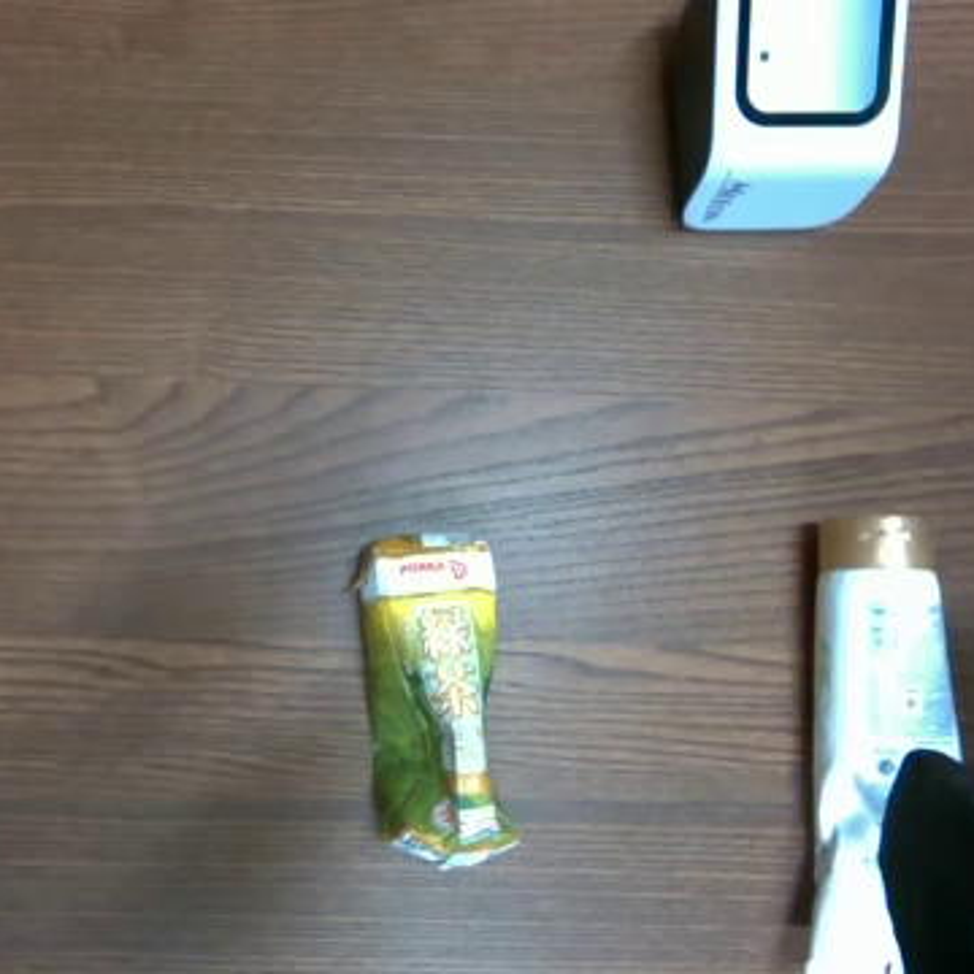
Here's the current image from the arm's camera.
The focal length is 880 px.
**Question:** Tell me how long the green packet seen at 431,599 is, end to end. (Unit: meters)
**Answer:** 0.136 m

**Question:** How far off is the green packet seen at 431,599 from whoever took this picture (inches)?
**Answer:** 14.6 in

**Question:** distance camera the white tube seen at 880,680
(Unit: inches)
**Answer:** 15.1 in

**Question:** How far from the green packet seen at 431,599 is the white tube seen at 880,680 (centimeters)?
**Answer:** 20.1 cm

